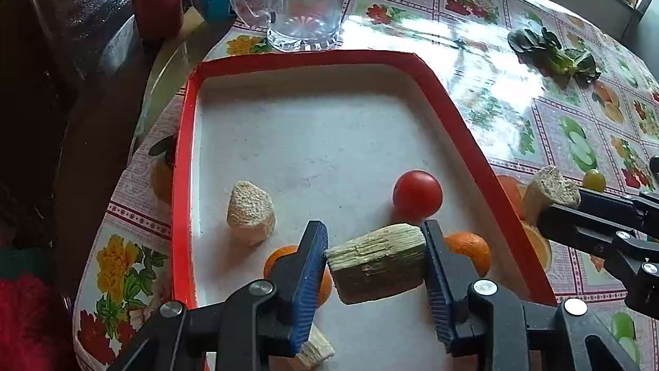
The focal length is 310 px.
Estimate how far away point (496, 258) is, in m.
0.196
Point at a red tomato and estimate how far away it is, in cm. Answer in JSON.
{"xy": [416, 192], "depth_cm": 19.1}
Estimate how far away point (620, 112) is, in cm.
39.1
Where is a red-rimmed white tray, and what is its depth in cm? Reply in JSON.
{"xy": [324, 131], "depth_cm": 23.9}
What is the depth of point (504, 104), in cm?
32.0
